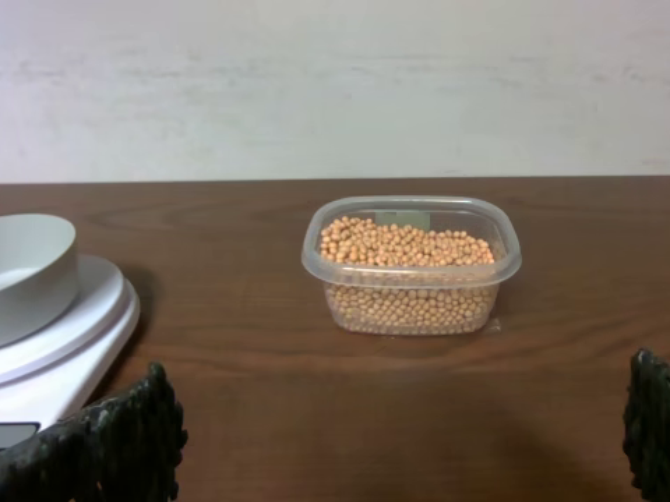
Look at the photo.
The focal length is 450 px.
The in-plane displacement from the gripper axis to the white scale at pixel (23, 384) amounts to 23.5 cm to the left and 12.5 cm down.
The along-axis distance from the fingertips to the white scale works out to 14.9 cm.
